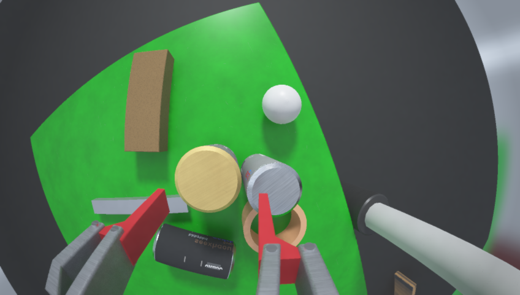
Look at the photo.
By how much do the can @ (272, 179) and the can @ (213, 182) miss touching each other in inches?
0.2 in

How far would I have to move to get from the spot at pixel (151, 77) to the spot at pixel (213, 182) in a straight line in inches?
7.4 in

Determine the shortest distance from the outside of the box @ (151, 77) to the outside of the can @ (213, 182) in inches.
2.0 in

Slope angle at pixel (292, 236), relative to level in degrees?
90°

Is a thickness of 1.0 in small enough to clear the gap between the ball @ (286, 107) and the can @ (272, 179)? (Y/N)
Y

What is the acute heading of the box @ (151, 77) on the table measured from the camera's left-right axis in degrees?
89°

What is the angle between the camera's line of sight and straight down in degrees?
8°

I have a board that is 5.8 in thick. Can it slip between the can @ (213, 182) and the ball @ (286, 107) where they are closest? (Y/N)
N

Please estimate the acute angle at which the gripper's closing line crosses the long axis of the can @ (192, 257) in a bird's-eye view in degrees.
15°

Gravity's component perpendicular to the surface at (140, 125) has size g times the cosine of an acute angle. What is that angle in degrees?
0°

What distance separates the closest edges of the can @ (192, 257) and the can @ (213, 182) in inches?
3.0 in

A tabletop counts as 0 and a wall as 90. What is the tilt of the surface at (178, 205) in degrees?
0°

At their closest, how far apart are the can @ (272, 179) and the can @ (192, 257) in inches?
3.6 in

